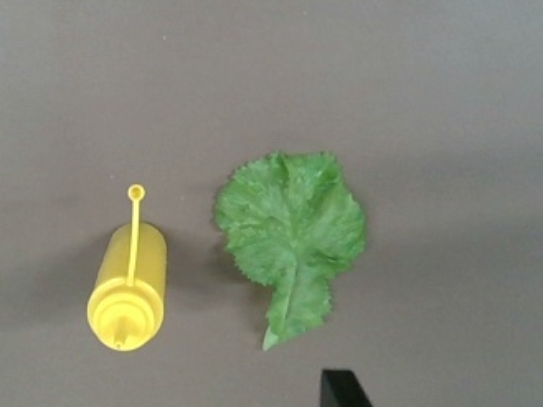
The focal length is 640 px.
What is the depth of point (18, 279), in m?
0.538
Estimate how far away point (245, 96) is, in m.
0.519
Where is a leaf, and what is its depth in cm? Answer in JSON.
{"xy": [288, 213], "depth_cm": 52.4}
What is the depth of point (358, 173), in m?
0.529
